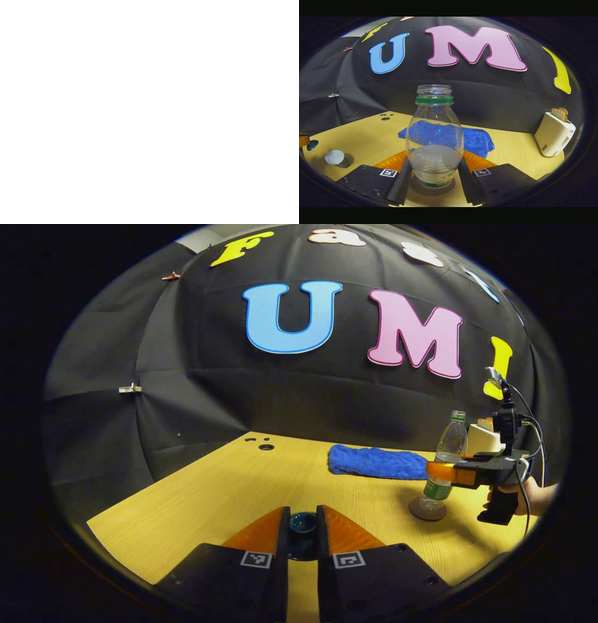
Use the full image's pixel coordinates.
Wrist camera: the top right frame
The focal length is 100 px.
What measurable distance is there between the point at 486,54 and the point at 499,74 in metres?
0.092

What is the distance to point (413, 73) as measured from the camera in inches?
15.74

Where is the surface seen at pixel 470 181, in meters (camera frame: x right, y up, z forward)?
(0.022, -0.070, 0.068)

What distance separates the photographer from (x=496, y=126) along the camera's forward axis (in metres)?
0.416

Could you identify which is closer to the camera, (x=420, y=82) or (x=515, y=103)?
(x=515, y=103)

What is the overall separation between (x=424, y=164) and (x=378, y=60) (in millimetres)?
621

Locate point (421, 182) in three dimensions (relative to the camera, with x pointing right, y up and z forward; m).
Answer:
(-0.035, -0.118, 0.107)

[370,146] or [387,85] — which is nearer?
[370,146]

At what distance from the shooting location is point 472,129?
1.331ft

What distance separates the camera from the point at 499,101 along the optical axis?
353 millimetres

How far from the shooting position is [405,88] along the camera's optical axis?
0.457 meters

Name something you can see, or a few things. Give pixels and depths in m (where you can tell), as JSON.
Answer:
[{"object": "round brown coaster", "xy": [449, 188], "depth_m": 0.150}, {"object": "white toaster", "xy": [555, 134]}, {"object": "open teacup", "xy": [335, 158]}, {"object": "clear water bottle", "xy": [433, 134]}]

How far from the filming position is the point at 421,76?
399mm

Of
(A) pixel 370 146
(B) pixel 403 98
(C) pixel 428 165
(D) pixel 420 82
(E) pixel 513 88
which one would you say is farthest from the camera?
(B) pixel 403 98

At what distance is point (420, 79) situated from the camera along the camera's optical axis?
16.04 inches

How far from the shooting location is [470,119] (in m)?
0.442

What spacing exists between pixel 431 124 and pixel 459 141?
3.7 cm

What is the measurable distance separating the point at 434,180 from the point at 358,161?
0.267 meters
